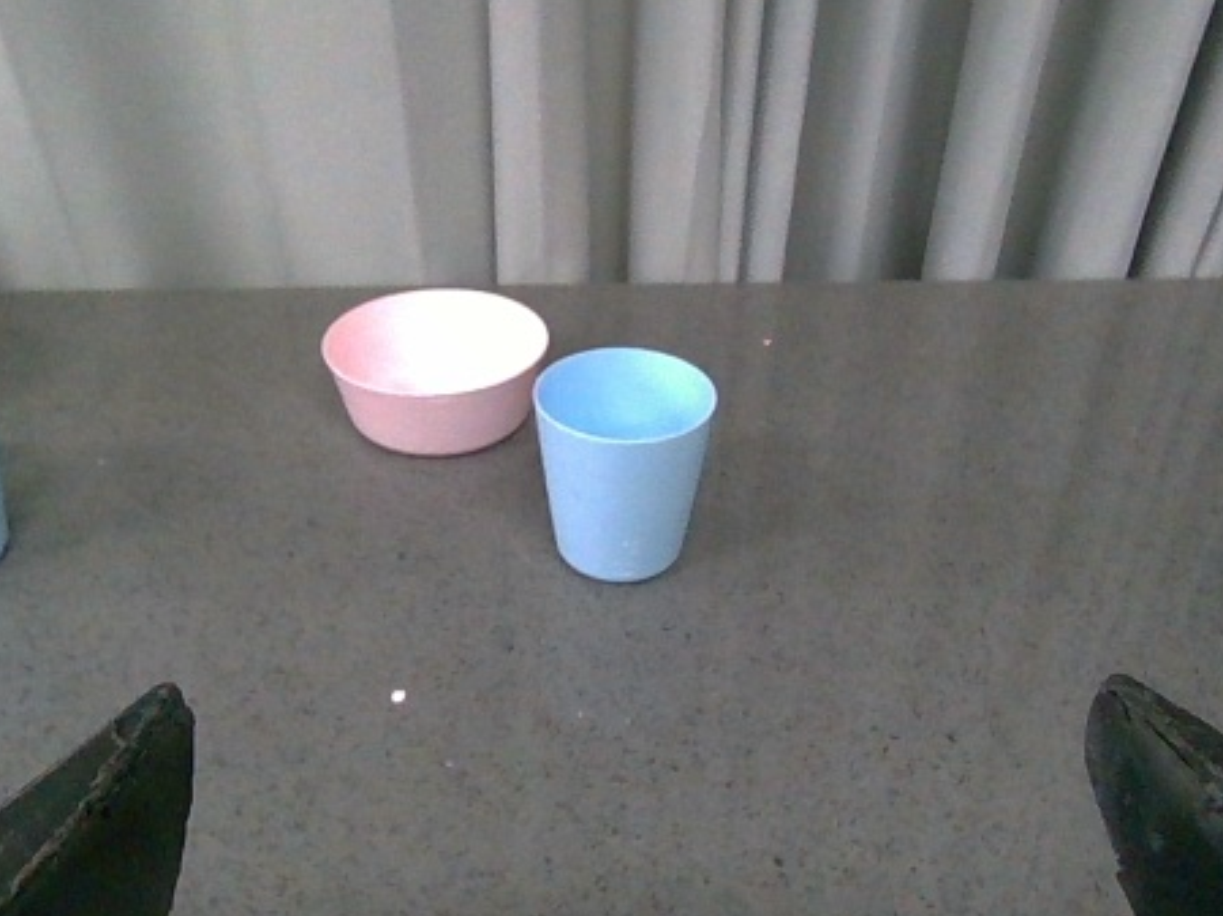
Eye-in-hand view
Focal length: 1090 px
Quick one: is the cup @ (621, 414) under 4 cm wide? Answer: No
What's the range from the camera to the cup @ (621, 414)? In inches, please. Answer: 19.6
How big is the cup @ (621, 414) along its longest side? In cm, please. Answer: 10.4
